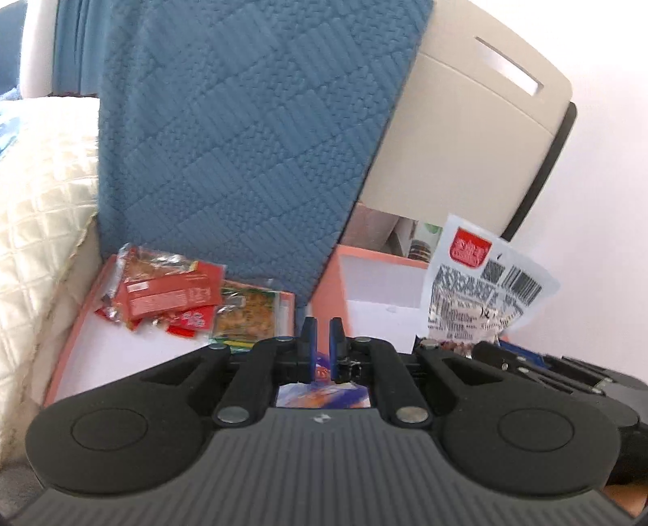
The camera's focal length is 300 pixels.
the tray seen at x=77, y=347 depth (from camera):
0.314 m
distance from the spot at x=248, y=384 to the tray seen at x=77, y=347:
0.415 m
the spot at x=435, y=84 → the spot at x=337, y=245 length:
0.260 m
